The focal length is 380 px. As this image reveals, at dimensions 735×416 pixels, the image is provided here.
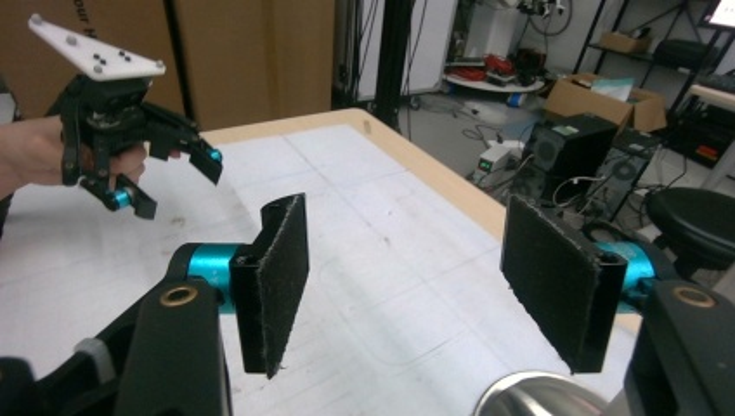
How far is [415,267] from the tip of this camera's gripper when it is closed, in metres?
0.325

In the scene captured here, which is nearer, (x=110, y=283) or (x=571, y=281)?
(x=571, y=281)

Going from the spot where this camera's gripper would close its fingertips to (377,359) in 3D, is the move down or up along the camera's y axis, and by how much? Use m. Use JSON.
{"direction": "down", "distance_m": 0.127}

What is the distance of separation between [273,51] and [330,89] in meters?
0.411

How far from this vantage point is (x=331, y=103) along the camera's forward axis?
7.759 ft

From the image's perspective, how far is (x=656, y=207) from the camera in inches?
40.07

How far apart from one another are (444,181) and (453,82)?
2.543 meters

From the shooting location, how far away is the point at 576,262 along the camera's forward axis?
0.231ft

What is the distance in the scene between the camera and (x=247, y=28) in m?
1.757

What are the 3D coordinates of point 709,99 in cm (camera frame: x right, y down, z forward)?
(112.4, -35.4, 122.8)

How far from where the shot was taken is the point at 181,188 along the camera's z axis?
51.5cm

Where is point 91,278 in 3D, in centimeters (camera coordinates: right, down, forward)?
(-27.8, 7.1, 37.7)

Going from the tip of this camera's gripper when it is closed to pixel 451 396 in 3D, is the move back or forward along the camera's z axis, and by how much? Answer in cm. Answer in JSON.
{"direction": "forward", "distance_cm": 19.7}

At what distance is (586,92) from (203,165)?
2.701 meters

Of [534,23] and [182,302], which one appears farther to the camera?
[534,23]

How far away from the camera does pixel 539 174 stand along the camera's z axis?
66.66 inches

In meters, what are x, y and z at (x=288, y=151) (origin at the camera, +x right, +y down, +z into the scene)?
(-0.130, -0.092, 0.624)

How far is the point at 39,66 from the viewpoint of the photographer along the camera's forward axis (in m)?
1.353

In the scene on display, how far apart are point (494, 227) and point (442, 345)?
0.215 m

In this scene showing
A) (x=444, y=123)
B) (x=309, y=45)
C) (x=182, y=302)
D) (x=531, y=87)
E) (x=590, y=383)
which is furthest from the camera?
(x=531, y=87)

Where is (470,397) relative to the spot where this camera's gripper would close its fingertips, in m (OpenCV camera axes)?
(0.077, 0.151, 0.197)

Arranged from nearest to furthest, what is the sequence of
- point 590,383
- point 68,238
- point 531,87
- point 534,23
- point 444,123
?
point 590,383 → point 68,238 → point 444,123 → point 531,87 → point 534,23

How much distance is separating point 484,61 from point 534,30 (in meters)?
0.690

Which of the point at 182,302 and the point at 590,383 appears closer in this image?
the point at 182,302

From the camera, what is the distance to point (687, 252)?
3.083 feet

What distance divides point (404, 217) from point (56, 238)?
40.8cm

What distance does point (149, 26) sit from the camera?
1.612 meters
